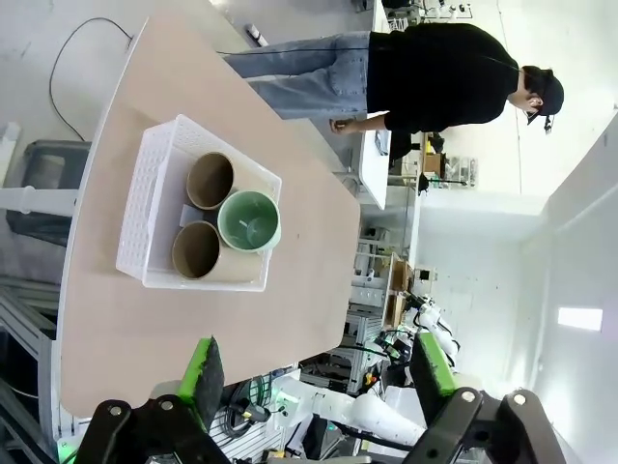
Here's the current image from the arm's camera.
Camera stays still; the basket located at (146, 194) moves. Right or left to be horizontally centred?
right
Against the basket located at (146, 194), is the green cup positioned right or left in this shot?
right
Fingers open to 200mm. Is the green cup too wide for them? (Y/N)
N
